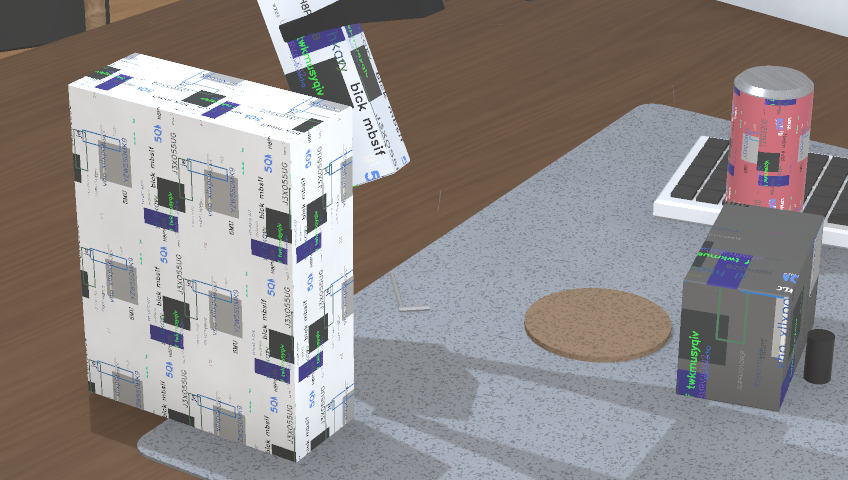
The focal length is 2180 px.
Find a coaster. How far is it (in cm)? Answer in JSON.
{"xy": [597, 325], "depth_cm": 141.2}
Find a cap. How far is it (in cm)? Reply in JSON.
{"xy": [819, 356], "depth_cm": 134.4}
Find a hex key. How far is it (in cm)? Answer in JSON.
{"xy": [399, 299], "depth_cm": 144.5}
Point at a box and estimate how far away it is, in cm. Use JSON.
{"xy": [749, 305], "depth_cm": 129.8}
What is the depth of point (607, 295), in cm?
145.1
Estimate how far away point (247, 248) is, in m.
1.221
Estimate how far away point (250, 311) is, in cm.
123.8
